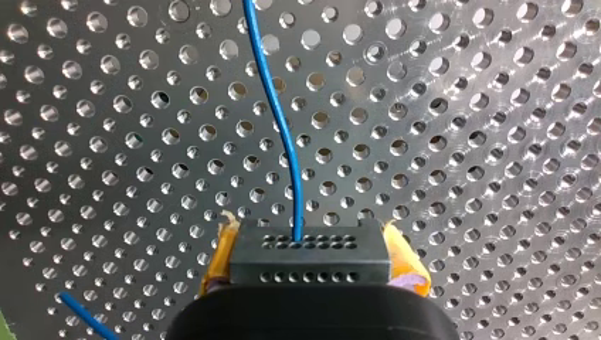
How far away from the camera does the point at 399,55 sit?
208 millimetres

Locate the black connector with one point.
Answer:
(312,268)

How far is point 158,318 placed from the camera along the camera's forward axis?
0.943 feet

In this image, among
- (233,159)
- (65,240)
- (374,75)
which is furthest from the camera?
(65,240)

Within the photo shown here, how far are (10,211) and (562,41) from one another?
31.1 cm

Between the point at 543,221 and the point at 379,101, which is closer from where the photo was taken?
the point at 379,101

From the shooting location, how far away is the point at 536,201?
24.2 cm

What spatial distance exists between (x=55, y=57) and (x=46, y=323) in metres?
0.18

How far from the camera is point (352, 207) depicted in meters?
0.25

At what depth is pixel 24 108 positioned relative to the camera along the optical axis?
224 mm

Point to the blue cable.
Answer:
(284, 128)

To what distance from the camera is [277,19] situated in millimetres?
202

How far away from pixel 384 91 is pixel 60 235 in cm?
20.8

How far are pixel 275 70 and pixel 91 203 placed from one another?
0.437ft

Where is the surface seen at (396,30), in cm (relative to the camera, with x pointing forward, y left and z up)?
(20.4, -4.5, 7.2)

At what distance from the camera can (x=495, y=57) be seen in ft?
0.68

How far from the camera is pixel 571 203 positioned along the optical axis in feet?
0.79

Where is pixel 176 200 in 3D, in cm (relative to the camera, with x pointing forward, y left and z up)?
(24.6, 7.3, -1.1)

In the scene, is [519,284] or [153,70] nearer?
[153,70]
